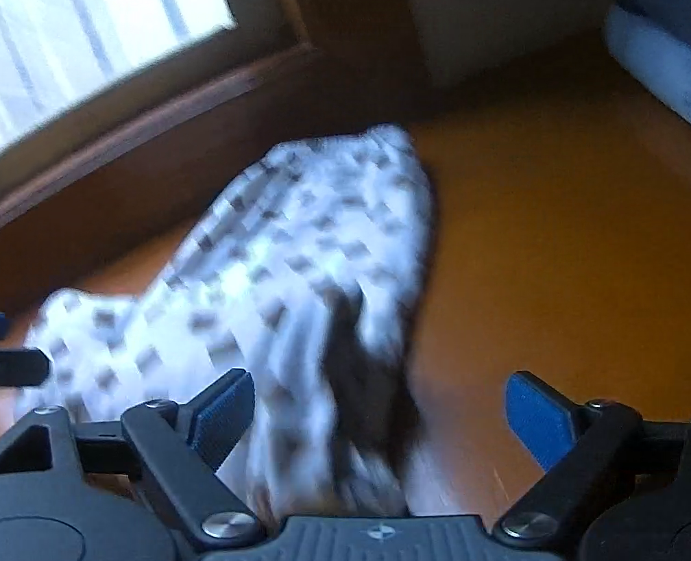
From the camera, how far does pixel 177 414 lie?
0.099 m

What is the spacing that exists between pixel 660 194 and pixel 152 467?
0.866 ft

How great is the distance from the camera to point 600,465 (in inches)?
2.72

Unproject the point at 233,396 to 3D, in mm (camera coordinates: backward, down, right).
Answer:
(-116, 27, -26)

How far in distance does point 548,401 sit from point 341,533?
6.4cm

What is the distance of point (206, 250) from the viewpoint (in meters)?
0.329

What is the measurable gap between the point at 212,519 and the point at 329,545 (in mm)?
16

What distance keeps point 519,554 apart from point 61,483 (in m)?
0.062

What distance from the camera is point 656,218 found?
22.0cm

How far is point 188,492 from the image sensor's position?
67 millimetres

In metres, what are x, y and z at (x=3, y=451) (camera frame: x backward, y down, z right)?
(-0.070, 0.029, -0.059)

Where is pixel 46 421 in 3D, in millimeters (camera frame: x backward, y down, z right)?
(-81, 26, -56)

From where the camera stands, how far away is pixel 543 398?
0.347ft

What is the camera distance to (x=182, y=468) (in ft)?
0.240

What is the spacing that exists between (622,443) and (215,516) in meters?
0.065

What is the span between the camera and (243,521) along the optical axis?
6.1 centimetres

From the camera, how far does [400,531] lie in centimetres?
5.8
